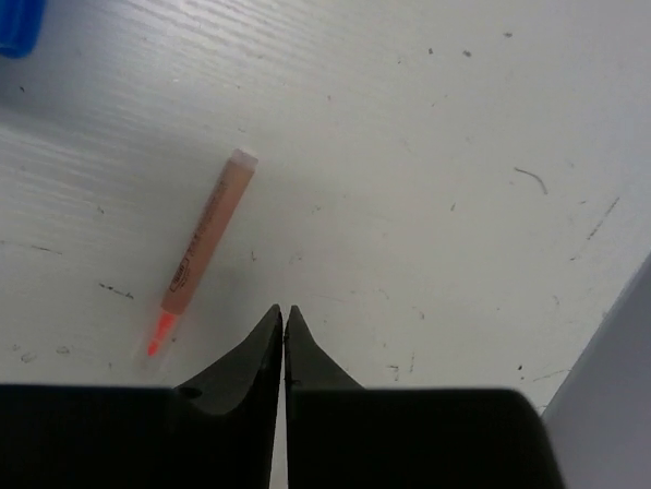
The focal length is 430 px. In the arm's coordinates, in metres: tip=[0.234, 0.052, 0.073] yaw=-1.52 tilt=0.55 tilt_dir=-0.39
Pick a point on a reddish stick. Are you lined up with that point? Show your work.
Reddish stick: at (204, 251)
Going straight down, the gripper lands at: (255, 252)
Offset right in the image ≈ -0.024 m
Offset up in the image ≈ 0.003 m
Image right, in the arm's axes = (cos(yaw), sin(yaw)) = (cos(-1.52), sin(-1.52)) = (0.051, -0.999)
Image up, in the arm's axes = (-sin(yaw), cos(yaw)) = (0.999, 0.051)
Move = offset right · image right + offset up · image up = -0.024 · (0.051, -0.999) + 0.003 · (0.999, 0.051) = (0.002, 0.024) m
New position = tip + move = (0.234, 0.052) + (0.002, 0.024) = (0.236, 0.076) m
Length of the move = √(0.002² + 0.024²) = 0.024 m
Lined up (within 0.02 m)? 0.024 ≥ 0.02, so no
